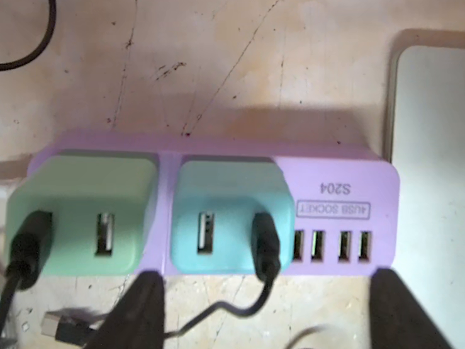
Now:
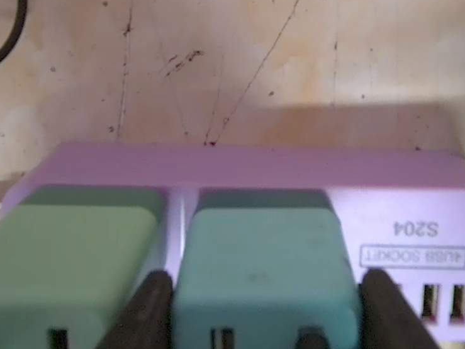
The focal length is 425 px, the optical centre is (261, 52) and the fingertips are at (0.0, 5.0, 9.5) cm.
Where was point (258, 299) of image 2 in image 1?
[230, 194]
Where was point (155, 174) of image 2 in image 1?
[149, 145]
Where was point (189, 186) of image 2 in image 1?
[175, 154]
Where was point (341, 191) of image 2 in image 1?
[284, 159]
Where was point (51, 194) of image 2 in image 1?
[73, 153]
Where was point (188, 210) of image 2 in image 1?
[175, 166]
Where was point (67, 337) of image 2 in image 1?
[108, 223]
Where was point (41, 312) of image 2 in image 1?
[94, 202]
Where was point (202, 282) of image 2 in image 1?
[193, 186]
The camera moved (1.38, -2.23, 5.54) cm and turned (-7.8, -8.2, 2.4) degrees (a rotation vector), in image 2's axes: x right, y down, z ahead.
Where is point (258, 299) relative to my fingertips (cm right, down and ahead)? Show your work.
Match in image 1: (230, 194)
Lens distortion: small
Corrected for the turn = (230, 194) rotated by (7.8, 8.2, -2.4) degrees = (296, 132)
Parallax in y = 132 - 299 = -167 px
Pixels from centre = 132 - 52 = 80 px
Depth = (focal length * move down - pixels from centre * move ahead) / parallax = (425 * (-2.23) - 80 * 5.54) / (-167) = (-947.75 - 443.2) / (-167) = -1390.95 / (-167) = 8.3 cm
Right of the camera ≈ -0.1 cm
Down from the camera ≈ 4.5 cm
Offset = (right, down, depth) - fingertips = (-0.1, 4.5, 8.3) - (0.0, 5.0, 9.5) = (-0.1, -0.5, -1.2) cm
Between the fingers? maybe
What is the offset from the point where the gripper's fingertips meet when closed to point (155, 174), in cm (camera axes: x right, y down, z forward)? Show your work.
Match in image 1: (149, 145)
Lens distortion: small
Corrected for the turn = (149, 145) rotated by (7.8, 8.2, -2.4) degrees = (216, 87)
Parallax in y = 87 - 174 = -87 px
Pixels from centre = 87 - 52 = 35 px
Depth = (focal length * move down - pixels from centre * move ahead) / parallax = (425 * (-2.23) - 35 * 5.54) / (-87) = (-947.75 - 193.9) / (-87) = -1141.65 / (-87) = 13.1 cm
Right of the camera ≈ -3.3 cm
Down from the camera ≈ 3.5 cm
Offset = (right, down, depth) - fingertips = (-3.3, 3.5, 13.1) - (0.0, 5.0, 9.5) = (-3.3, -1.5, 3.6) cm
Between the fingers? no
